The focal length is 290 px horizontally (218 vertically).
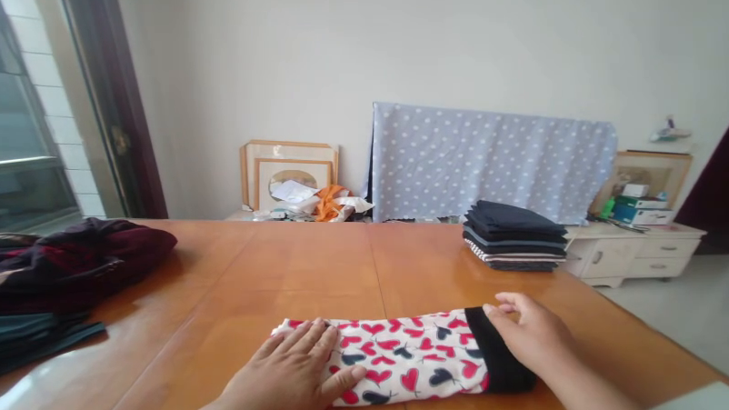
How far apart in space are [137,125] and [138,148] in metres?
0.125

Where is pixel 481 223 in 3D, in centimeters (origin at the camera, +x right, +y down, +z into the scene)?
(26.7, 5.5, 63.4)

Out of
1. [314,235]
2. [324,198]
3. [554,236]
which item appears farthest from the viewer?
[324,198]

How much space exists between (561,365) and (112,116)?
1627mm

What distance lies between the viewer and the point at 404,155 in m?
1.369

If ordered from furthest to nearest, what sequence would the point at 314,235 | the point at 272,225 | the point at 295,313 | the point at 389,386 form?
the point at 272,225
the point at 314,235
the point at 295,313
the point at 389,386

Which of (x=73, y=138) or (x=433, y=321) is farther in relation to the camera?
(x=73, y=138)

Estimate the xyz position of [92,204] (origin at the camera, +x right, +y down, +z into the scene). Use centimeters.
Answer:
(-125.4, -0.5, 147.4)

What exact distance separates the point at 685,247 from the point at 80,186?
3389mm

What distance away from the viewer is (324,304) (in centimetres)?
50.3

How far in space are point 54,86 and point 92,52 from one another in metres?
0.296

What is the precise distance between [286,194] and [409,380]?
135.8cm

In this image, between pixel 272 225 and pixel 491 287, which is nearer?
pixel 491 287

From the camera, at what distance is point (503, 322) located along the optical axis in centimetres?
37.1

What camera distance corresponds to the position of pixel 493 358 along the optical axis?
1.109 ft

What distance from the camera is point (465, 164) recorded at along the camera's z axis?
4.643ft

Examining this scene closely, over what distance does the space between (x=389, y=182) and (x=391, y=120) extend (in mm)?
383

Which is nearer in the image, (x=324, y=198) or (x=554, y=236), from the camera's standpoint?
(x=554, y=236)

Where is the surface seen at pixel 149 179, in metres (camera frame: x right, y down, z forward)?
(-0.970, -0.159, 1.416)

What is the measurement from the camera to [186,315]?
0.479 meters

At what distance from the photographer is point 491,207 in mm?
654

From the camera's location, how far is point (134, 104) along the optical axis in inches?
49.17

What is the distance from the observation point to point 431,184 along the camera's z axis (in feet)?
4.740
